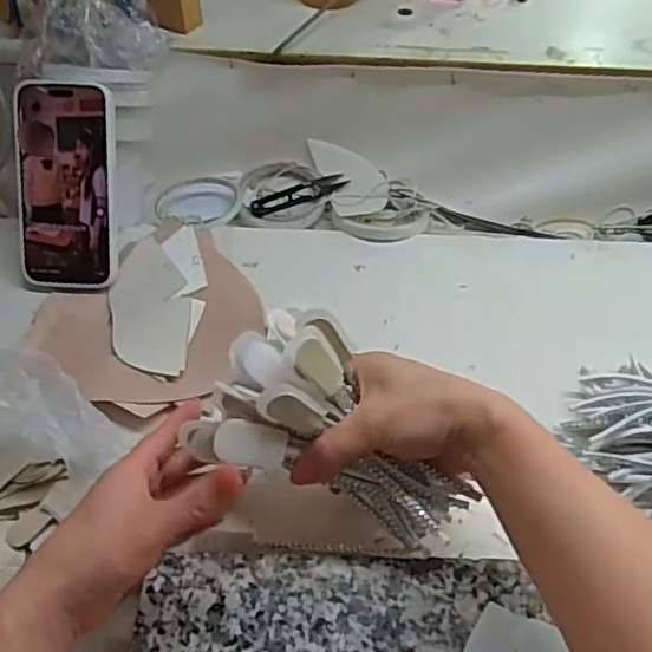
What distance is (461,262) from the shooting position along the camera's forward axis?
1.995 feet

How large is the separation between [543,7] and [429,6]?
11.7 cm

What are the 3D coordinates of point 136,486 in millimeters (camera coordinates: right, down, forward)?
(-104, 88, 377)

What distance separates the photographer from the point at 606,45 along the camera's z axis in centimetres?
65.4

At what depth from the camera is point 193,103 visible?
0.673 meters

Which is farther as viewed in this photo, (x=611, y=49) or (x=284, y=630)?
(x=611, y=49)

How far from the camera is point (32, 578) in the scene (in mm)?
339

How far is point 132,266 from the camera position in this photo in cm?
59.5

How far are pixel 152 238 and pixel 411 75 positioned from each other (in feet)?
0.959

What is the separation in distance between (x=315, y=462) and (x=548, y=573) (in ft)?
0.453

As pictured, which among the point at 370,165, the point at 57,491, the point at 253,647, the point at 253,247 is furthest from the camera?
the point at 370,165

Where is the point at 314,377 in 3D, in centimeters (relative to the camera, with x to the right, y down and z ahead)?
(-0.6, 2.9, 38.4)

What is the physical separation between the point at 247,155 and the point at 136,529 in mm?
448

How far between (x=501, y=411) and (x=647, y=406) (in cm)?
16.6

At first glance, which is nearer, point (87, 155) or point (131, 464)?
point (131, 464)

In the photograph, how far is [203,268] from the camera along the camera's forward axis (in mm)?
579

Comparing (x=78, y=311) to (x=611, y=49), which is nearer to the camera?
(x=78, y=311)

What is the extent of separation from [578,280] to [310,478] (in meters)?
0.320

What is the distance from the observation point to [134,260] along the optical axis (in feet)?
1.958

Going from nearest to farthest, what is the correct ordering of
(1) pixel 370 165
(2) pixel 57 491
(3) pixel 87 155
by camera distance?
1. (2) pixel 57 491
2. (3) pixel 87 155
3. (1) pixel 370 165

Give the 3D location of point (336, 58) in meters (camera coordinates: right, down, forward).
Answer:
(0.010, -0.255, 0.651)

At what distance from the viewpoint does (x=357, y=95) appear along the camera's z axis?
2.210ft

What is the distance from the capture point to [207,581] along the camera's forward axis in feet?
1.331
